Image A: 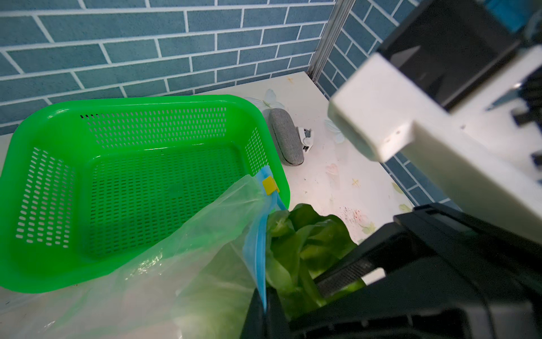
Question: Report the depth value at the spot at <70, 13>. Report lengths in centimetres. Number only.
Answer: 28.5

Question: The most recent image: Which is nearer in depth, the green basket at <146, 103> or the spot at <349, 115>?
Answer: spot at <349, 115>

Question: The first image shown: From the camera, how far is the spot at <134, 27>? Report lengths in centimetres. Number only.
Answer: 33.5

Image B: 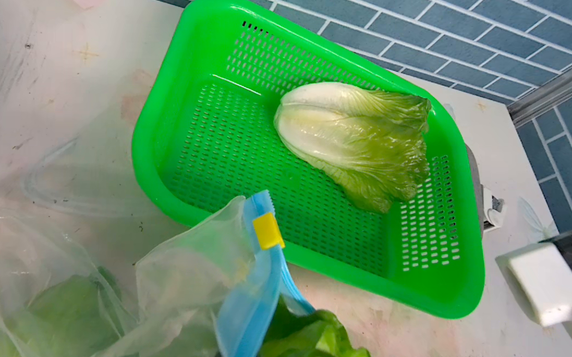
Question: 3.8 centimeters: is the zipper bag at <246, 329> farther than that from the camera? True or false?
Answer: true

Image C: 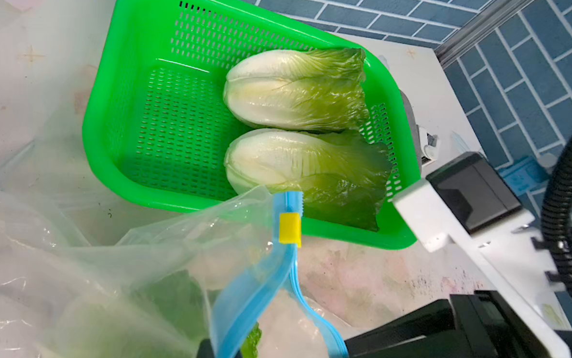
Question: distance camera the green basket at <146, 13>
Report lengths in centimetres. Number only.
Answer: 33.9

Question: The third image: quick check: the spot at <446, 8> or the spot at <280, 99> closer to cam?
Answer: spot at <280, 99>

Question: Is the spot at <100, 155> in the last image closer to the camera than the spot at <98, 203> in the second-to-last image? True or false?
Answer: true

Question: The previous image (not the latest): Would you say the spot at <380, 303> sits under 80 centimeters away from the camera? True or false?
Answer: true

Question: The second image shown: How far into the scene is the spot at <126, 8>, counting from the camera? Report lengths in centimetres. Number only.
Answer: 44.1

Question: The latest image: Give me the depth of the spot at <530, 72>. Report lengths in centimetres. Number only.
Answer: 70.0

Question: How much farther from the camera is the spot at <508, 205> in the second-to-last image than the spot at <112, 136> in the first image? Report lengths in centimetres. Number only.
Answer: 32.0

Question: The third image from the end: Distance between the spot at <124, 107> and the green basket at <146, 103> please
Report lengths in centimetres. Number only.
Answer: 3.5

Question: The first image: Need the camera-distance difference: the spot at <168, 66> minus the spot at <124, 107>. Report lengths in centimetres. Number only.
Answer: 9.9

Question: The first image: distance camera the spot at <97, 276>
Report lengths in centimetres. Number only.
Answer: 21.9

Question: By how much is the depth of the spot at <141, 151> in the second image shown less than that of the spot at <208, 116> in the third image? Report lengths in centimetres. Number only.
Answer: 13.5

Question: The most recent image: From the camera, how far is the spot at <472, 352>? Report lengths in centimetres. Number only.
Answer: 17.0

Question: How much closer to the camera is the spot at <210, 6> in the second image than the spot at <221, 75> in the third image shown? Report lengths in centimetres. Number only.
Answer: 6.6

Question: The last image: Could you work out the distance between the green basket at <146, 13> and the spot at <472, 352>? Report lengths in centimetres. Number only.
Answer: 38.5

